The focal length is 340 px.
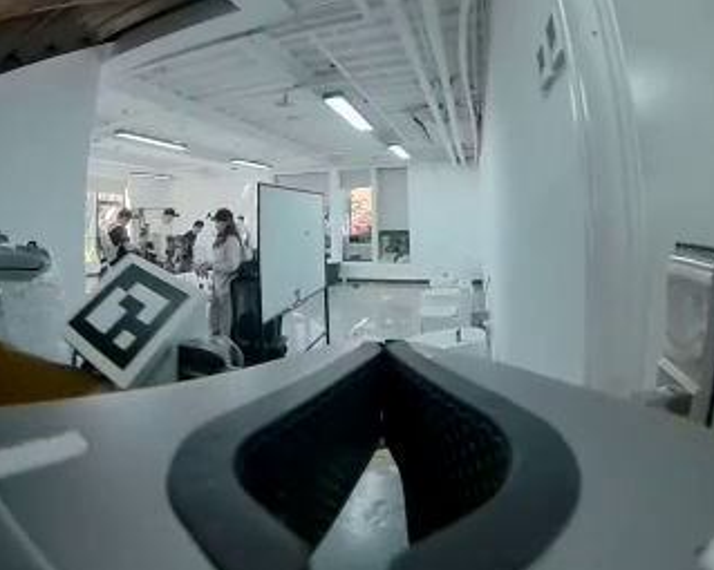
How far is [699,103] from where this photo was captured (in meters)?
0.152

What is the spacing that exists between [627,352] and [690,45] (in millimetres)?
313

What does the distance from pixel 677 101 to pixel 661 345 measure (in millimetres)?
221

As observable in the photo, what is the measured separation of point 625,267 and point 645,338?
0.081m

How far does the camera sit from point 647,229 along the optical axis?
0.877 ft

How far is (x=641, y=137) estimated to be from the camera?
249 mm

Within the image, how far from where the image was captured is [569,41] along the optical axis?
1.111ft

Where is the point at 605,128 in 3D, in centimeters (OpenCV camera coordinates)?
(29.8, -17.0, 30.9)

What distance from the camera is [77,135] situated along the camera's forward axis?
1771mm

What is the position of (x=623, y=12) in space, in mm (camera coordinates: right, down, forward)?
(283, -267, 211)

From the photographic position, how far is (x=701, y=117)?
0.155 m

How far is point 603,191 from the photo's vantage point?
335 mm

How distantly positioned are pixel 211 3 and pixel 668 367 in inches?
85.84

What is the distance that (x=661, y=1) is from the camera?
5.86 inches

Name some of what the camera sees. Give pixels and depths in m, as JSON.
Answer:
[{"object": "lock plate", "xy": [694, 311], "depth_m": 0.197}]
